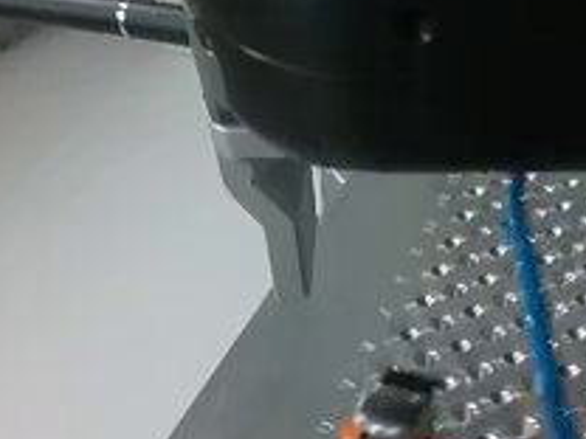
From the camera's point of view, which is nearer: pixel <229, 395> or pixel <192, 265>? pixel <229, 395>
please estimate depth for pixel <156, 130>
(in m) 1.82
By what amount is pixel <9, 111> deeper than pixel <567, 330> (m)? 1.63
